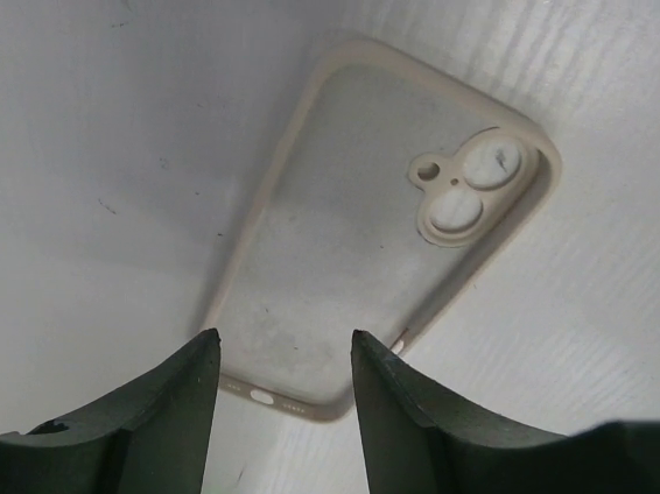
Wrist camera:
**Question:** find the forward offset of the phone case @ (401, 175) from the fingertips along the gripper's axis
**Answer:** 32 millimeters.

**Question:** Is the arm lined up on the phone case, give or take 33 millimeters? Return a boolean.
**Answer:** False

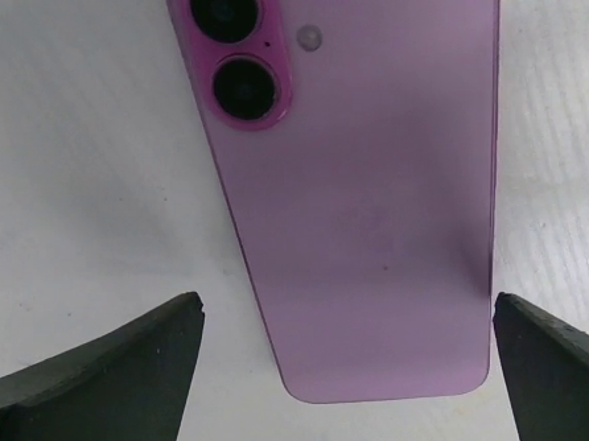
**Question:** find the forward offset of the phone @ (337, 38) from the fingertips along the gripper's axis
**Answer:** 28 millimeters.

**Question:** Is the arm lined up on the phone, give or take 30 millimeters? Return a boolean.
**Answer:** False

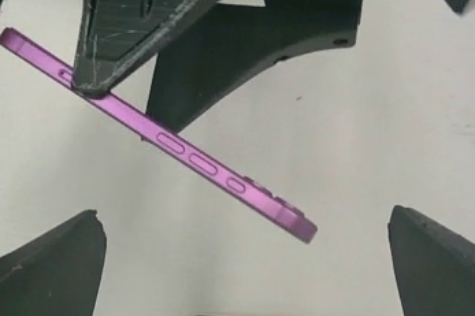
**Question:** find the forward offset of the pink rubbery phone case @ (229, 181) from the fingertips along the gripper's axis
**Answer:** 34 millimeters.

